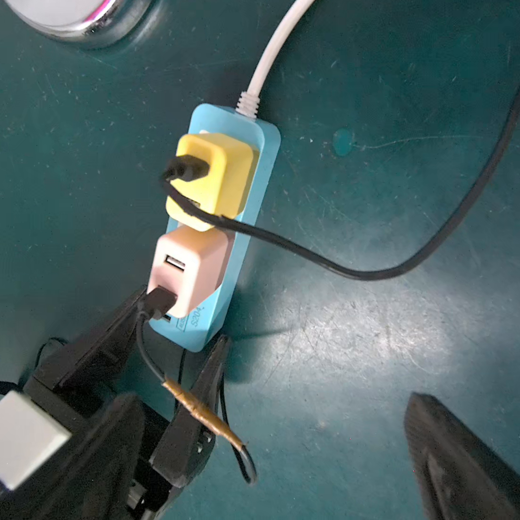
> Which would a tape measure from the camera show a smaller reading for, the light-blue rectangular plastic power strip at pixel x=191, y=329 or the yellow plug block at pixel x=217, y=191?
The yellow plug block
> If a depth image from this camera shows near things brighter, would the light-blue rectangular plastic power strip at pixel x=191, y=329 appear brighter than the yellow plug block at pixel x=217, y=191?
No
